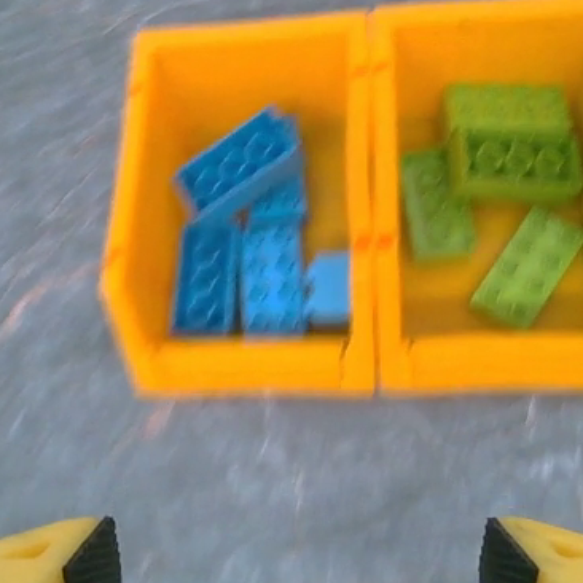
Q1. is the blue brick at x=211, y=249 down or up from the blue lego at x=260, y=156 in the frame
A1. down

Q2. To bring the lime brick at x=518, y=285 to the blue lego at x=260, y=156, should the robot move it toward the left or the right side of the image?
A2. left

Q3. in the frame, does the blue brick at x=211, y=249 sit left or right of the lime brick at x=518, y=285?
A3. left

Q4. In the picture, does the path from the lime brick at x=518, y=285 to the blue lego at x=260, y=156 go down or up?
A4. up

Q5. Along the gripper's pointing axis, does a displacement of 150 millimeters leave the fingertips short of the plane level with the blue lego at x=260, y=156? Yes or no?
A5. yes

